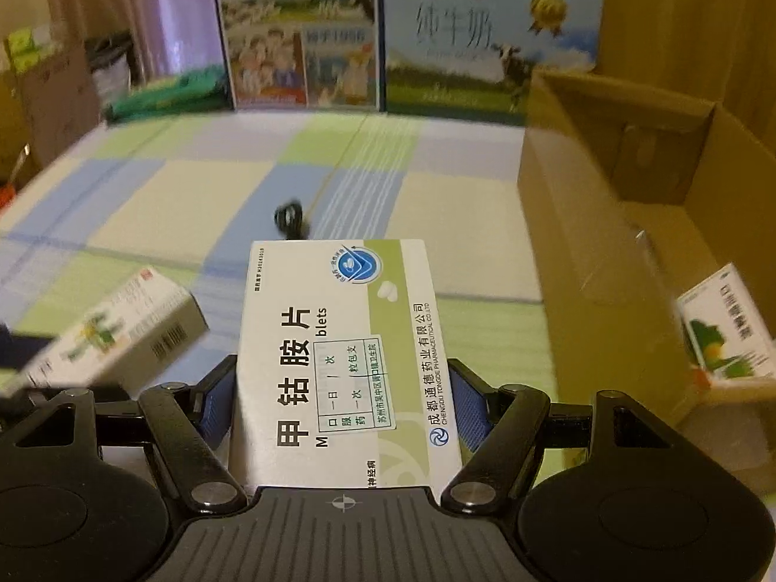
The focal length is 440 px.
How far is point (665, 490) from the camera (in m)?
0.05
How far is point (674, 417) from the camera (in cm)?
11.0
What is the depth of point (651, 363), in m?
0.13
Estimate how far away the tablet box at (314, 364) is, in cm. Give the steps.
Actual span ≈ 6.4 cm
Edge pixels: (237, 362), (448, 370)
Span in pixels = √((448 - 237)² + (370 - 362)²) = 211 px
Distance from the camera = focal length × actual span / span in pixels = 440 × 6.4 / 211 = 13.3 cm
